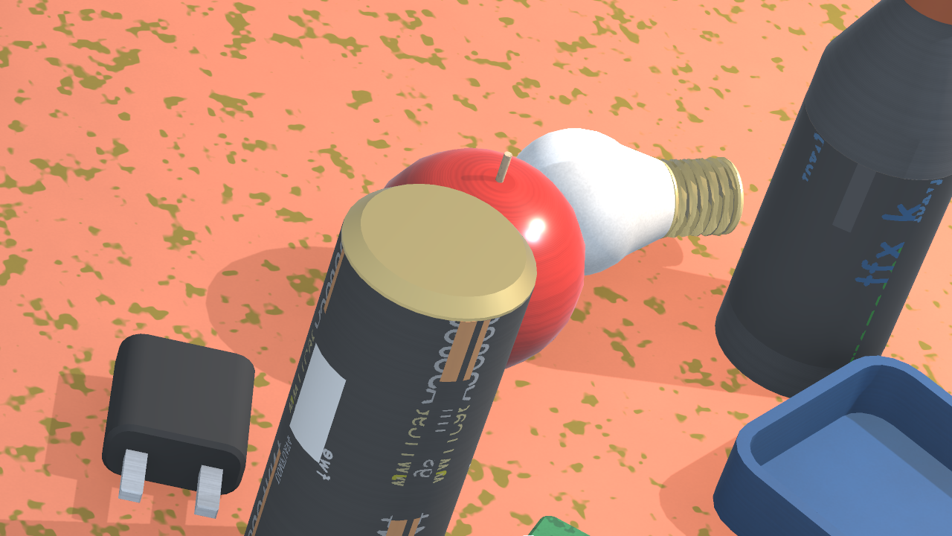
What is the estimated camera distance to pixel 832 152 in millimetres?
1141

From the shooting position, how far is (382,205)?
0.992 metres

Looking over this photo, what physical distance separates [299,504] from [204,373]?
0.089 meters

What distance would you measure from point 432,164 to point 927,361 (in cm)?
19.3

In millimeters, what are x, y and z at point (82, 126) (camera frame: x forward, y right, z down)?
(1204, -126, -45)

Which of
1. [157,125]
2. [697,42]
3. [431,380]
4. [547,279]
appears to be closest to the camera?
[431,380]

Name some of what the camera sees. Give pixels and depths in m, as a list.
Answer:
- charger (178, 418): 1.079 m

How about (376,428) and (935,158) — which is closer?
(376,428)

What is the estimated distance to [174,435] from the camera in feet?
3.525

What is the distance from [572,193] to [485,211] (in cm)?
17.9

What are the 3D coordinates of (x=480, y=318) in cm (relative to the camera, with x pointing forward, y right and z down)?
(97.4, 0.1, 1.3)

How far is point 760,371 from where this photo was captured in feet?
3.910

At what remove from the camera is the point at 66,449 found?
1.088 metres

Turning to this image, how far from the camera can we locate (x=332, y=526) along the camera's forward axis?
1.019 meters

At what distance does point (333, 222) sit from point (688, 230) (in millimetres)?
115

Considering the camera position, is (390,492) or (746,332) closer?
(390,492)

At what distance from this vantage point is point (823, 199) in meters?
1.150

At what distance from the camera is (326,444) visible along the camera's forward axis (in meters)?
1.005
